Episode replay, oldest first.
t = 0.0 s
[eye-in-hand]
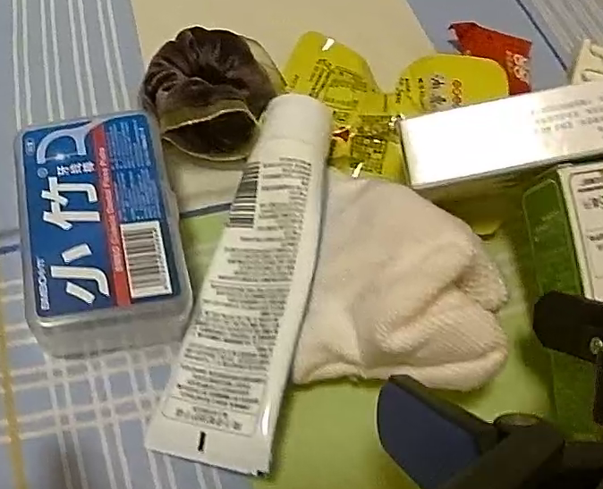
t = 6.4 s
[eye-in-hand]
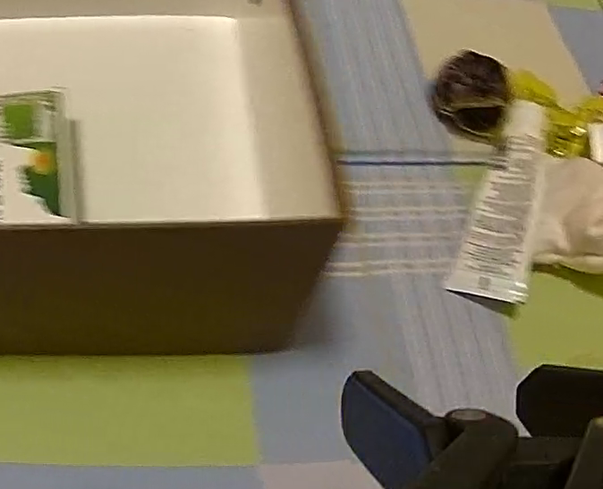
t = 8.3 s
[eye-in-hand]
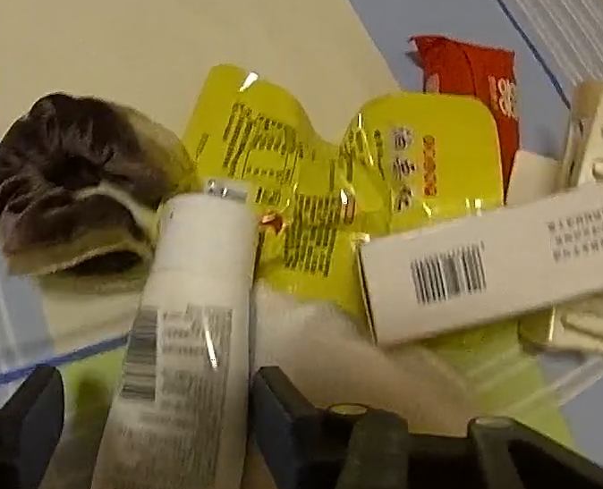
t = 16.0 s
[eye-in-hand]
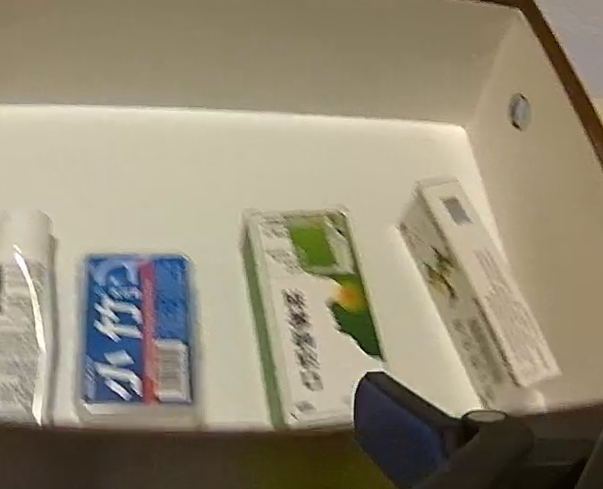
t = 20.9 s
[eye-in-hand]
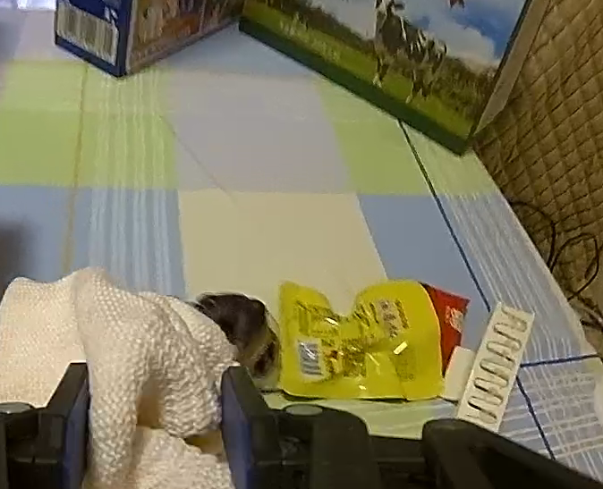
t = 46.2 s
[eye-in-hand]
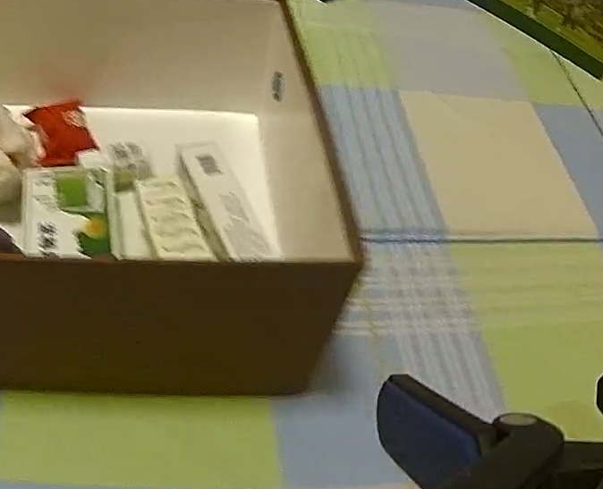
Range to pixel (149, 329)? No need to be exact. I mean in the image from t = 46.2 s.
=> approx. 30 centimeters
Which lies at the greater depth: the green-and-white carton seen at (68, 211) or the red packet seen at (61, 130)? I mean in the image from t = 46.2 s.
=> the red packet
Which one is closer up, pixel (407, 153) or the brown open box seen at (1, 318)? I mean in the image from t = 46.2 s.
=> the brown open box seen at (1, 318)
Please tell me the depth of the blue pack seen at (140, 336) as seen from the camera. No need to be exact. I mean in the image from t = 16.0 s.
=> approx. 29 centimeters
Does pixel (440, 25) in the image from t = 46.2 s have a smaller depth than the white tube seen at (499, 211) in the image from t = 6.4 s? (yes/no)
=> no
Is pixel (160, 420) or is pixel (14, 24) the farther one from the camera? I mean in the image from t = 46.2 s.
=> pixel (14, 24)
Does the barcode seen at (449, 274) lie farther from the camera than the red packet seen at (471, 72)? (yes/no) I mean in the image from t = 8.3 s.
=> no
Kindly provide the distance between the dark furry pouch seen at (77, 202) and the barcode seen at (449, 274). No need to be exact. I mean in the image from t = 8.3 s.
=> approx. 10 centimeters
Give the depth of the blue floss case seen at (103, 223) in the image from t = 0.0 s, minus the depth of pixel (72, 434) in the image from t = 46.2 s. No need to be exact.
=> -10 centimeters
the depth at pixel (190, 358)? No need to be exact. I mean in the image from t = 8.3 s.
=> approx. 16 centimeters
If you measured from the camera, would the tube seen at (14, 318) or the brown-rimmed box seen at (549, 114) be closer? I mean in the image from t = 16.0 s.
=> the tube
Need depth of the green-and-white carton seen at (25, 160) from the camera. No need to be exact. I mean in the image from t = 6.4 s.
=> approx. 31 centimeters
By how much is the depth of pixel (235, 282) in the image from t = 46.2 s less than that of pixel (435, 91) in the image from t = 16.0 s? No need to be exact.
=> 14 centimeters
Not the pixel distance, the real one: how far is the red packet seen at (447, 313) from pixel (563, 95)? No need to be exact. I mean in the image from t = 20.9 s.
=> approx. 53 centimeters
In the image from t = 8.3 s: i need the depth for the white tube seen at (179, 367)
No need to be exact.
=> approx. 16 centimeters
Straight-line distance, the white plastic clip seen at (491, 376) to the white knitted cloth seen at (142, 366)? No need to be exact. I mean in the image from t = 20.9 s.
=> approx. 29 centimeters
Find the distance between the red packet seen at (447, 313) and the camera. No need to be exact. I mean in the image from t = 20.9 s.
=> approx. 43 centimeters
